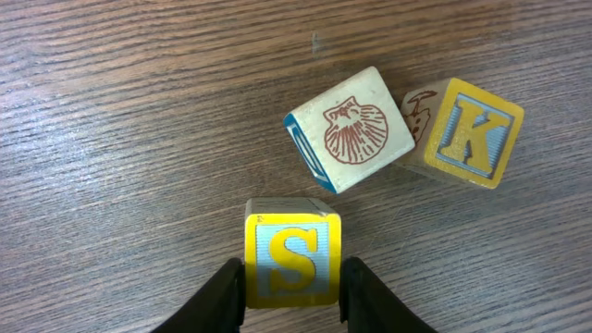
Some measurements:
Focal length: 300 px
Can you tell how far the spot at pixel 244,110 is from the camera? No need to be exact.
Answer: 12 cm
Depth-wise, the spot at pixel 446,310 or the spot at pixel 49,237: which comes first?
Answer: the spot at pixel 49,237
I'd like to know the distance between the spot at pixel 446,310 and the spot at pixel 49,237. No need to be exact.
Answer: 17 cm
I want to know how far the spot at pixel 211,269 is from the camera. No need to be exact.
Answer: 12 cm
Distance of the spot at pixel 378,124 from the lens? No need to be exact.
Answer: 9 cm
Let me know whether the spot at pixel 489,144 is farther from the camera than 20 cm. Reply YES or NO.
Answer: NO
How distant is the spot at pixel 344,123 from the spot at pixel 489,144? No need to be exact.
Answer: 5 cm
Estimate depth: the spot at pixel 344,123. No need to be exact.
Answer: 9 cm
